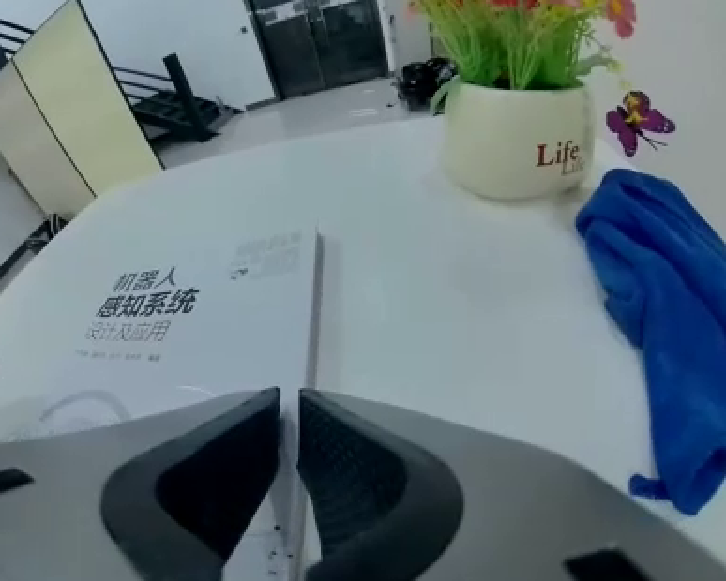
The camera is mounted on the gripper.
what is the distance from camera to point x=169, y=128 minus the distance to point x=141, y=130
[m] Answer in a sentence.
The extra depth of point x=169, y=128 over point x=141, y=130 is 1.73 m.
what is distance between point x=432, y=45 and point x=79, y=188
[m] Answer in a sentence.
distance from point x=432, y=45 to point x=79, y=188 is roughly 4.33 m
Can you estimate how far point x=419, y=79 is from point x=451, y=130, in m? Answer in a sentence.
As the crow flies, point x=451, y=130 to point x=419, y=79 is 3.01 m.
Using depth, how far is point x=169, y=128 from point x=494, y=158, in m? Answer in a sentence.
Point x=169, y=128 and point x=494, y=158 sit about 4.79 m from each other.
